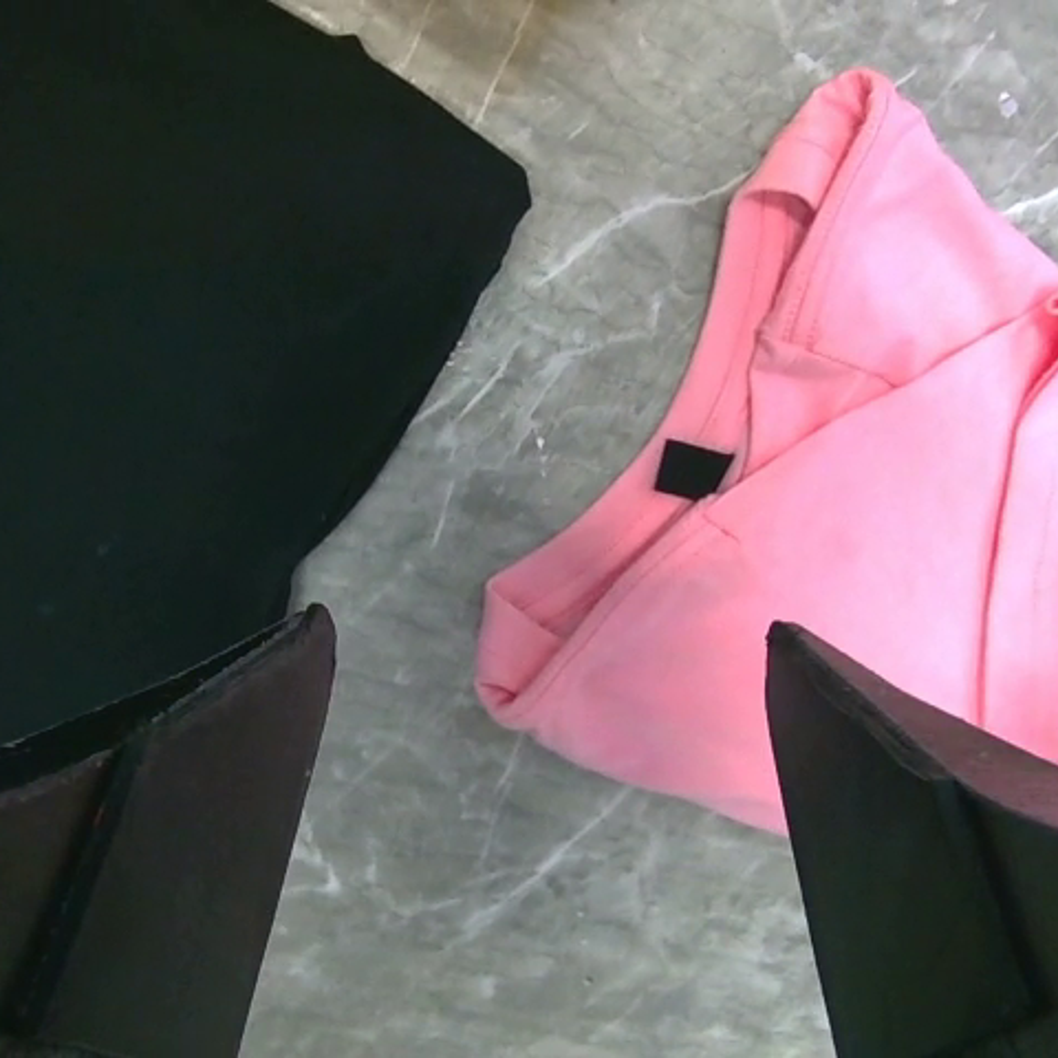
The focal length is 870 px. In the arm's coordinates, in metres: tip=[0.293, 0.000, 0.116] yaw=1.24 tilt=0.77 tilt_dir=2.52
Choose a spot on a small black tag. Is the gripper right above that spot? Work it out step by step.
Small black tag: at (688, 472)
Where the gripper would land: (467, 541)
Offset right in the picture ≈ 0.064 m
Offset up in the picture ≈ 0.020 m
Picture right, in the arm's axes = (cos(yaw), sin(yaw)) = (cos(1.24), sin(1.24)) = (0.325, 0.946)
Picture up, in the arm's axes = (-sin(yaw), cos(yaw)) = (-0.946, 0.325)
Move = offset right * picture right + offset up * picture up = 0.064 * (0.325, 0.946) + 0.020 * (-0.946, 0.325) = (0.002, 0.067) m
Goal = tip + move = (0.293, 0.000) + (0.002, 0.067) = (0.295, 0.067) m
Length of the move = sqrt(0.002^2 + 0.067^2) = 0.067 m
Lined up (within 0.02 m)? 0.067 >= 0.02, so no
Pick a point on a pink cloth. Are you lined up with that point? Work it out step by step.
Pink cloth: at (977, 490)
Where the gripper would land: (467, 541)
Offset right in the picture ≈ 0.162 m
Offset up in the picture ≈ 0.013 m
Picture right, in the arm's axes = (cos(yaw), sin(yaw)) = (cos(1.24), sin(1.24)) = (0.325, 0.946)
Picture up, in the arm's axes = (-sin(yaw), cos(yaw)) = (-0.946, 0.325)
Move = offset right * picture right + offset up * picture up = 0.162 * (0.325, 0.946) + 0.013 * (-0.946, 0.325) = (0.040, 0.157) m
Goal = tip + move = (0.293, 0.000) + (0.040, 0.157) = (0.333, 0.157) m
Length of the move = sqrt(0.040^2 + 0.157^2) = 0.162 m
Lined up (within 0.02 m)? 0.162 >= 0.02, so no
